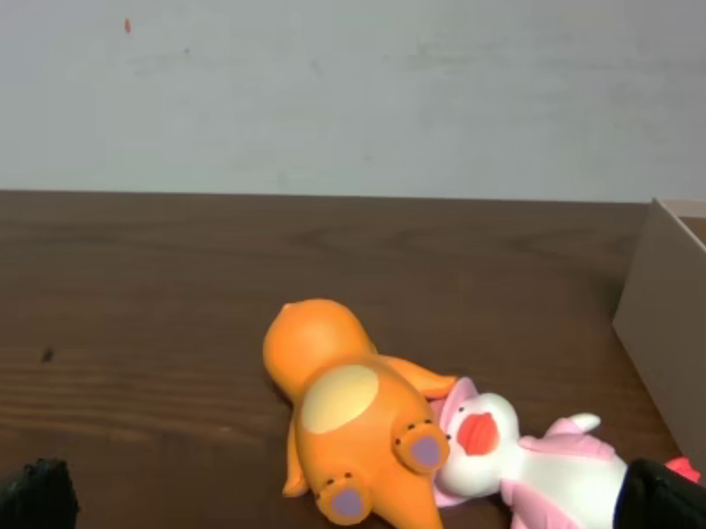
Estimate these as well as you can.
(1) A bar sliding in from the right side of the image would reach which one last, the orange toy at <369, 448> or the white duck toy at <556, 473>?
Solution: The orange toy.
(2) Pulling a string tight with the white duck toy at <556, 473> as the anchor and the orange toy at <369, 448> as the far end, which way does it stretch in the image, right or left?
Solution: Left.
